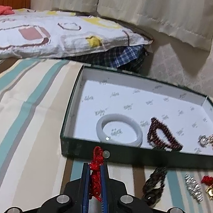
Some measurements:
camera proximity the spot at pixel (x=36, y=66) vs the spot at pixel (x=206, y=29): the spot at pixel (x=36, y=66)
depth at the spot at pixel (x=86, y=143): 6.6 inches
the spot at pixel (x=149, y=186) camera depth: 6.3 inches
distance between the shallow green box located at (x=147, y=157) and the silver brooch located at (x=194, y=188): 3.3 inches
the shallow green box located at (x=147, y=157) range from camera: 7.2 inches
